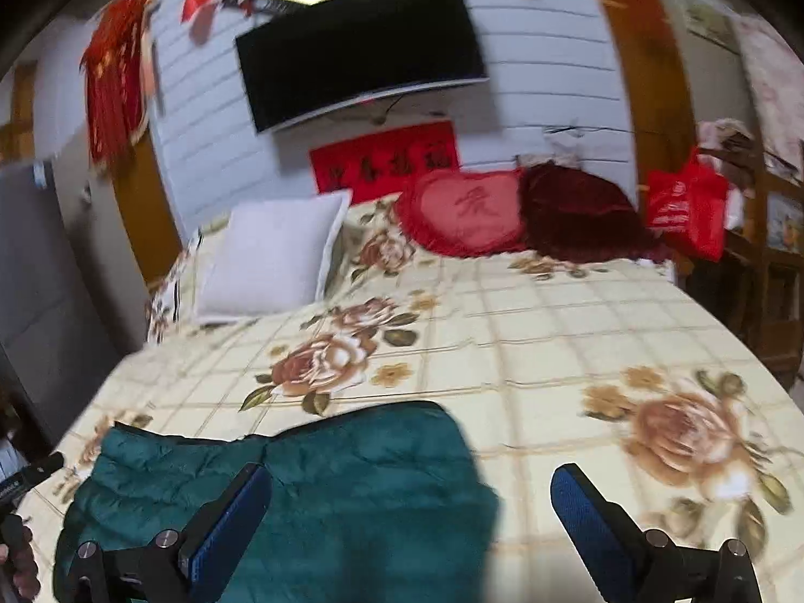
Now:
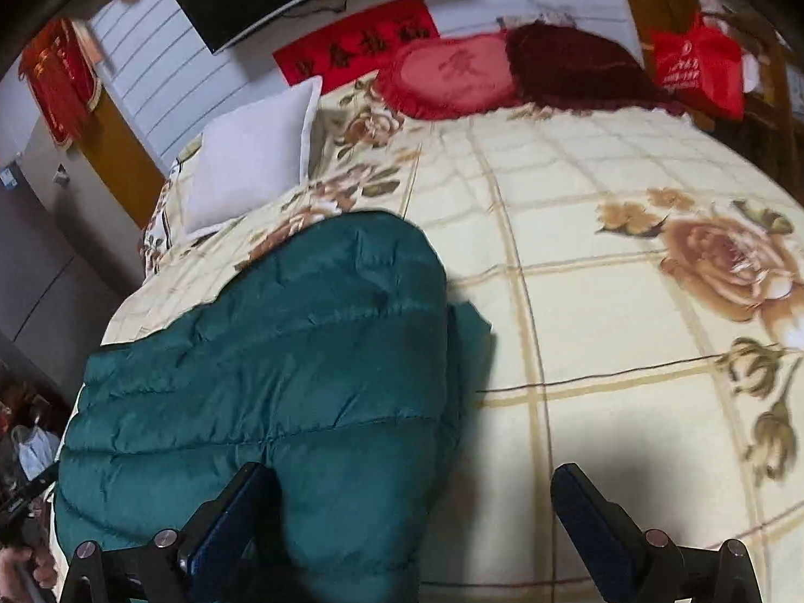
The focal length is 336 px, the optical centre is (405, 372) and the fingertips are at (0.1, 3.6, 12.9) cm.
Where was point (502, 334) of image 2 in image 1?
[507, 501]
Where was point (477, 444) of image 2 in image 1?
[485, 576]
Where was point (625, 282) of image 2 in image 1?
[596, 462]
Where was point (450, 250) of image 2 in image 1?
[467, 421]
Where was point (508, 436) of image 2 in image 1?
[508, 573]
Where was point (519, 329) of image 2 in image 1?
[519, 498]
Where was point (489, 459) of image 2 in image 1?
[495, 588]
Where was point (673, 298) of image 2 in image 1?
[629, 474]
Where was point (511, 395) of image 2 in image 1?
[513, 546]
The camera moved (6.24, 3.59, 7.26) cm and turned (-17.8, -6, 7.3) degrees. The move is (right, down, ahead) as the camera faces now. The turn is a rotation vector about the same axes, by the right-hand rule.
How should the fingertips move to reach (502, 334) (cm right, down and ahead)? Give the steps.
Same point in image 1: (507, 501)
Lens distortion: too large to triangulate
Estimated depth ≈ 19.5 cm
Right of the camera ≈ 5.8 cm
Down from the camera ≈ -2.2 cm
Offset = (right, down, depth) - fingertips = (5.8, -2.2, 19.5) - (0.1, 3.6, 12.9) = (5.7, -5.8, 6.6) cm
Is that point where the fingertips would close? no
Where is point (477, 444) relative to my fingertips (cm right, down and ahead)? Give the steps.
Same point in image 1: (485, 576)
Lens distortion: too large to triangulate
Estimated depth ≈ 16.2 cm
Right of the camera ≈ 3.6 cm
Down from the camera ≈ 3.6 cm
Offset = (right, down, depth) - fingertips = (3.6, 3.6, 16.2) - (0.1, 3.6, 12.9) = (3.5, 0.0, 3.3) cm
Is that point where the fingertips would close? no
